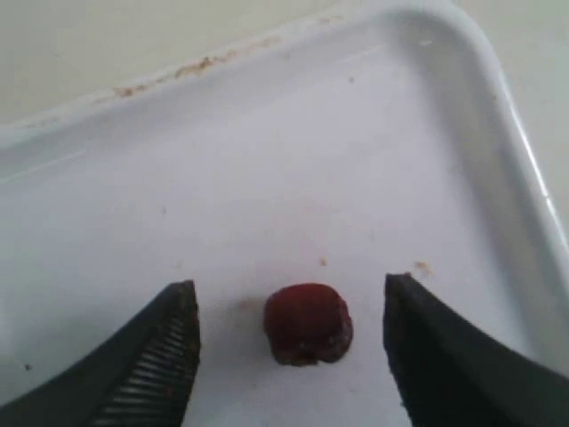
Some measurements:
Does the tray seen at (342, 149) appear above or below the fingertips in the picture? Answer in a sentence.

The tray seen at (342, 149) appears above the fingertips in the picture.

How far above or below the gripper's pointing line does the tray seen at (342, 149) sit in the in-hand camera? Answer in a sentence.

The up/down move of the end effector in its own frame that lines it up with the tray is 34 millimeters up.

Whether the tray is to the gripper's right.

yes

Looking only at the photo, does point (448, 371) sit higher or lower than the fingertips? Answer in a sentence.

In the photo, point (448, 371) appears lower than the fingertips.

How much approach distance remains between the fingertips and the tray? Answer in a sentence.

Counting only the direction the gripper points, the tray is ahead of the jaw tips by 42 millimeters.

